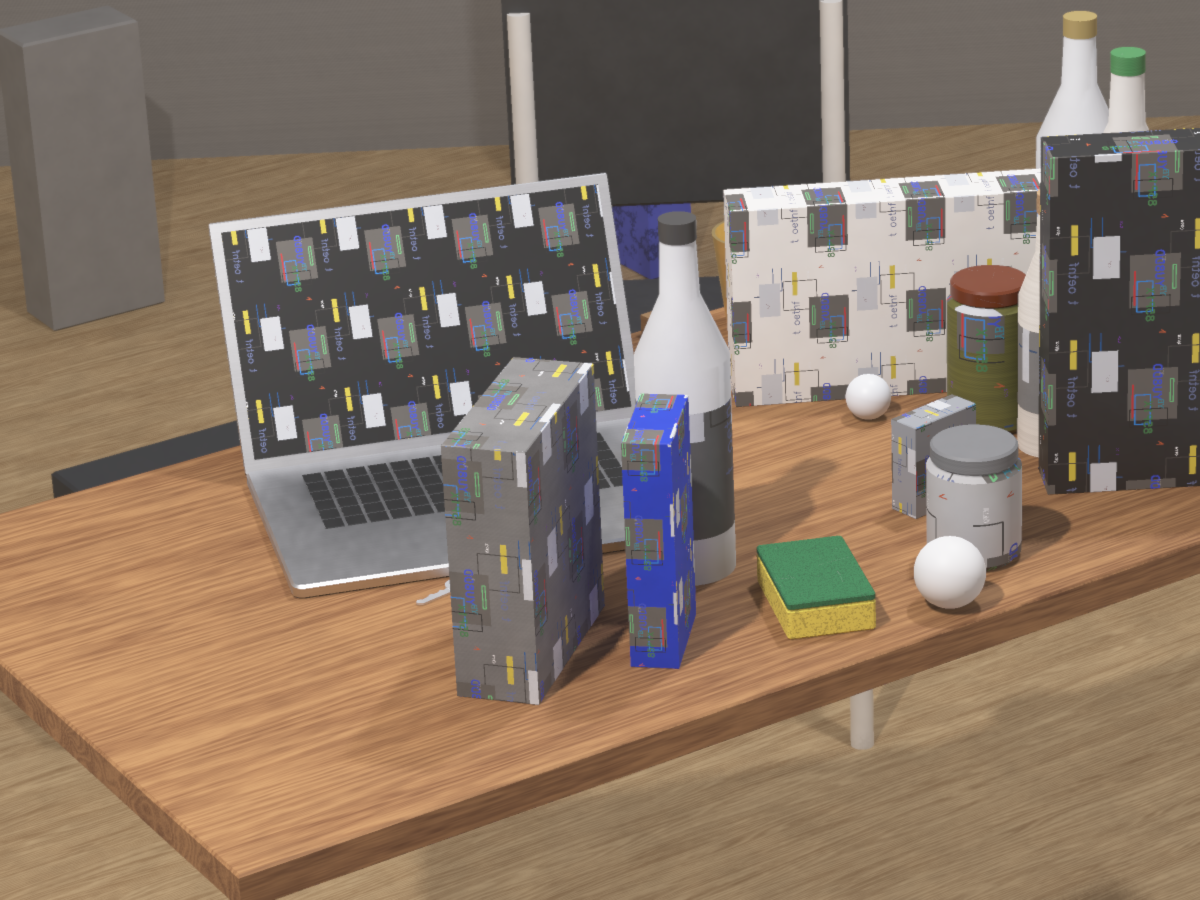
Along the viewing direction, how far away is the laptop seen at (x=408, y=360) (cm)? Round it. Tell me briefly. The distance between the lens and the laptop seen at (x=408, y=360) is 324 cm.
Along the viewing direction, how far away is the box seen at (x=860, y=277) (cm)? Round it. Tell me briefly. The distance between the lens and the box seen at (x=860, y=277) is 327 cm.
Along the viewing direction, how far away is the ball seen at (x=949, y=572) (cm)? Round it. Tell me briefly. The distance between the lens and the ball seen at (x=949, y=572) is 291 cm.
Along the viewing direction, how far away is the spot at (x=2, y=774) (cm)? Round it. Tell me briefly. The distance between the lens and the spot at (x=2, y=774) is 455 cm.
Along the viewing direction, how far away is the jar seen at (x=985, y=342) (cm)? Round it. Tell me briefly. The distance between the lens and the jar seen at (x=985, y=342) is 319 cm.
Along the viewing direction, how far away is the spot at (x=0, y=851) (cm)? Round it. Tell me briefly. The distance between the lens and the spot at (x=0, y=851) is 438 cm.
the depth at the spot at (x=841, y=793) (cm)? Round it. Tell me briefly. In camera coordinates, the spot at (x=841, y=793) has a depth of 442 cm.
